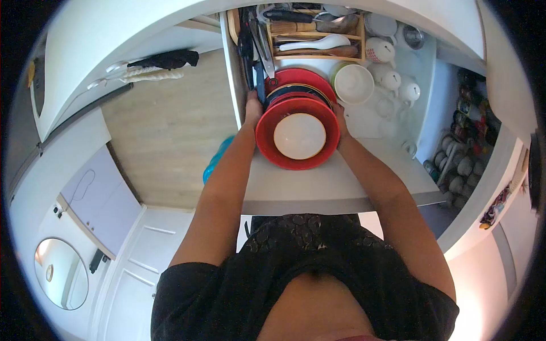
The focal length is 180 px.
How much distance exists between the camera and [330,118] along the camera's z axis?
35.7 cm

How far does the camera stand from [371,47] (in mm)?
307

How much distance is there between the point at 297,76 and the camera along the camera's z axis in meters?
0.402

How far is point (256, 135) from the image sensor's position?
390 millimetres

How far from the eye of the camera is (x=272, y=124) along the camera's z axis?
0.384 meters

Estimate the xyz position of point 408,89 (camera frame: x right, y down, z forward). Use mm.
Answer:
(387, -240, 351)

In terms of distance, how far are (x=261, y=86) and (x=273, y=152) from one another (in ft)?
0.559

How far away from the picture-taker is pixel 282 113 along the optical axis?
0.369 metres

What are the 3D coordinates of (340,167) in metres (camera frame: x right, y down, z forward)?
(0.165, -0.013, 0.414)

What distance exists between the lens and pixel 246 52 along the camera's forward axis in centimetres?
35.0

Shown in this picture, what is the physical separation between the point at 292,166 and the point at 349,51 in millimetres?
356

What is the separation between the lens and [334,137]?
1.270ft

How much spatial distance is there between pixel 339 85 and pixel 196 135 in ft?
3.317

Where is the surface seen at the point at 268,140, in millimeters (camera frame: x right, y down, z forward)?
(-14, -75, 406)

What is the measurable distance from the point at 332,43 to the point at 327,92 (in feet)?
0.470

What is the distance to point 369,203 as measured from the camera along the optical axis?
0.328 metres

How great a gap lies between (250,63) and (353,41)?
282 millimetres
